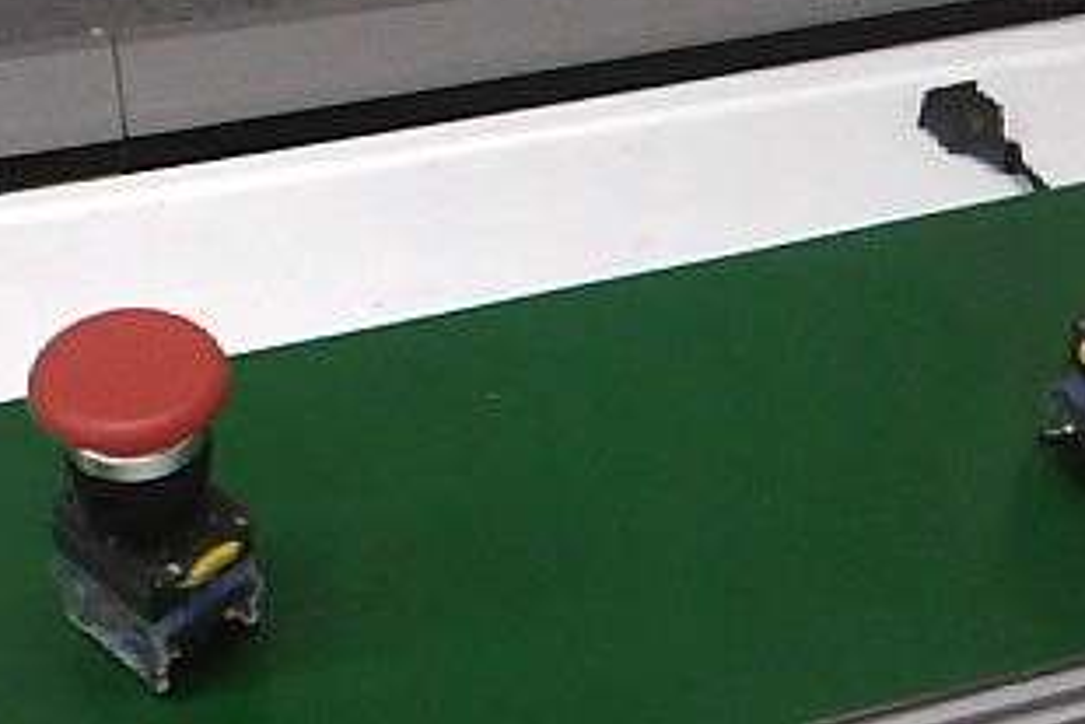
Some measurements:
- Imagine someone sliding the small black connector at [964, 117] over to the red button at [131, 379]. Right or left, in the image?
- left
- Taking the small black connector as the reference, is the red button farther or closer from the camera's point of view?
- closer
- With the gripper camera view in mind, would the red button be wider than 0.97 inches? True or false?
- true
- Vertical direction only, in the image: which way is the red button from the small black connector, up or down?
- down
